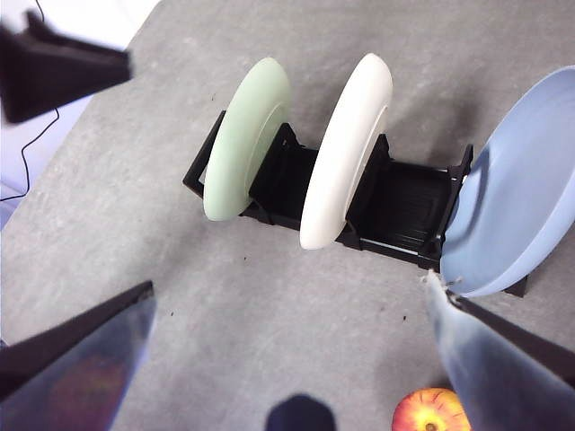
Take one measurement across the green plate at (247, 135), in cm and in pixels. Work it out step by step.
True size ≈ 17.9 cm
Opposite edges: (210, 219), (279, 64)
Apparent size = √((279 − 210)² + (219 − 64)²) = 170 px
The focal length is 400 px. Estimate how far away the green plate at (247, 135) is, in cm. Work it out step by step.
Depth = focal length × true size ÷ apparent size = 400 × 17.9 ÷ 170 = 42.1 cm
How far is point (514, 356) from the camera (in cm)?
8.8
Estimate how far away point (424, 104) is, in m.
0.53
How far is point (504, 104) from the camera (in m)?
0.48
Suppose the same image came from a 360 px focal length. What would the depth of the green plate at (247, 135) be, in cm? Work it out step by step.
Depth = focal length × true size ÷ apparent size = 360 × 17.9 ÷ 170 = 37.9 cm
